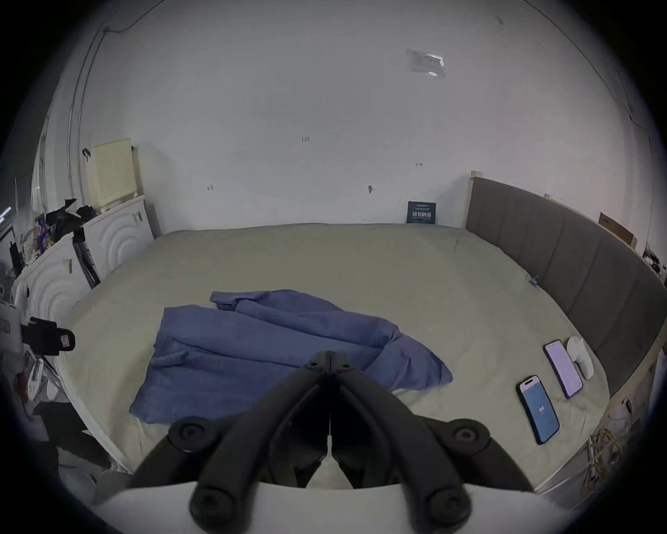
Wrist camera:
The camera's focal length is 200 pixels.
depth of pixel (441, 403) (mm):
244
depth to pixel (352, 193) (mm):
1021
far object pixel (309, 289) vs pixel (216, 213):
pixel (216, 213)
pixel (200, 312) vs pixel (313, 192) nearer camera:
pixel (200, 312)
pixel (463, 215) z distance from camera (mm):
1012
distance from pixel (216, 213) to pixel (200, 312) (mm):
960
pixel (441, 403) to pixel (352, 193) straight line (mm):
1002
